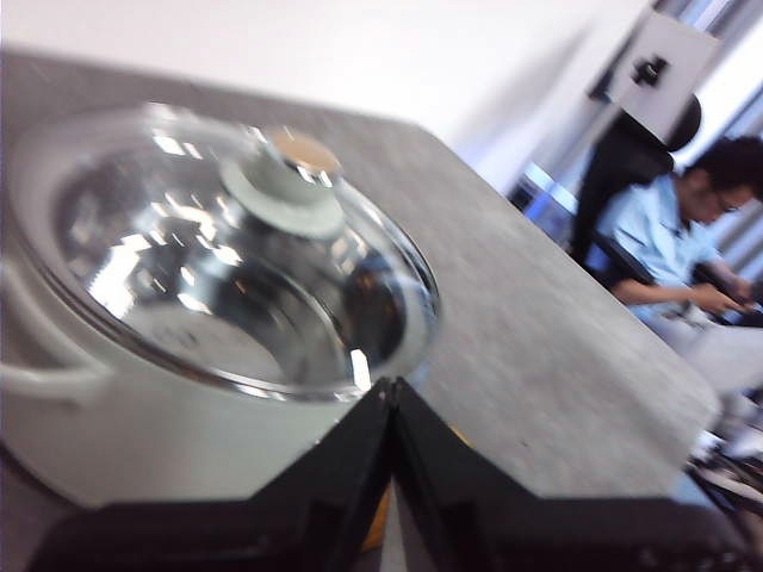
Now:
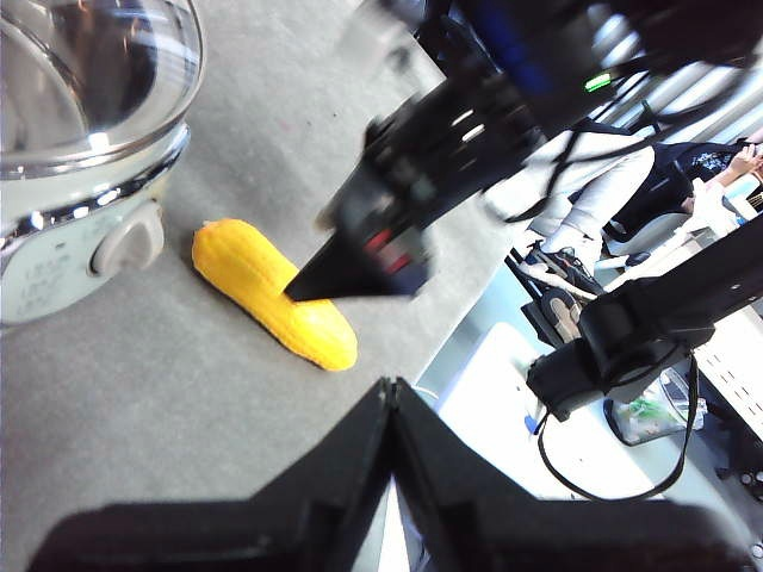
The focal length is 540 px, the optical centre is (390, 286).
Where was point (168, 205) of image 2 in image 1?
hidden
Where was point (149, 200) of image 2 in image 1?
hidden
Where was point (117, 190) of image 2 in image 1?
hidden
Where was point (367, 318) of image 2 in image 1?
hidden
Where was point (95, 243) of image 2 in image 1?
hidden
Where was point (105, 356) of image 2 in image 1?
hidden
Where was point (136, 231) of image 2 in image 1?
hidden
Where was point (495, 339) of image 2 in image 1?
hidden
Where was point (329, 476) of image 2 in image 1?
on the gripper
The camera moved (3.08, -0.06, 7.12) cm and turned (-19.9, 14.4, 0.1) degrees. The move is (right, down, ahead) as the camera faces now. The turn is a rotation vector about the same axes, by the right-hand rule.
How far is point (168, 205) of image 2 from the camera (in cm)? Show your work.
In image 1: hidden, so can't triangulate
Estimated depth ~ 37.4 cm
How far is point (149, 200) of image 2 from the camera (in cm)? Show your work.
In image 1: hidden, so can't triangulate
Estimated depth ~ 22.9 cm
